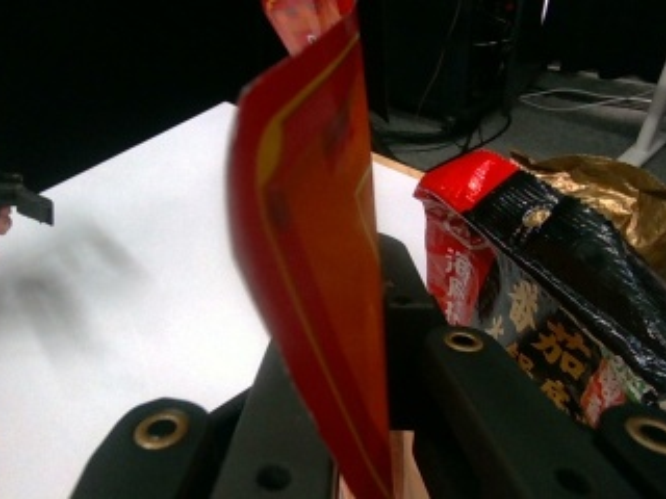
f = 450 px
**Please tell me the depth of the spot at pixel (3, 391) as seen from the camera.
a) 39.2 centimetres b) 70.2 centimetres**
a)

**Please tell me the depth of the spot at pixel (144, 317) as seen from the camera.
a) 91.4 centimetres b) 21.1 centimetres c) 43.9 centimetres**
c)

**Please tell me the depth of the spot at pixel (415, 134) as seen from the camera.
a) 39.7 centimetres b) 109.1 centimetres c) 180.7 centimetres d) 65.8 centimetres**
c)

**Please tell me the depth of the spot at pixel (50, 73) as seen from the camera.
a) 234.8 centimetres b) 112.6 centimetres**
b)

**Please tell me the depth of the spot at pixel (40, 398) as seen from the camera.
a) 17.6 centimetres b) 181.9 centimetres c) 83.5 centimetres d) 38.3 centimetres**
d)

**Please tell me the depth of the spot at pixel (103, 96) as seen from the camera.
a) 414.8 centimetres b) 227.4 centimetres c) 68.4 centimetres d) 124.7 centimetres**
d)

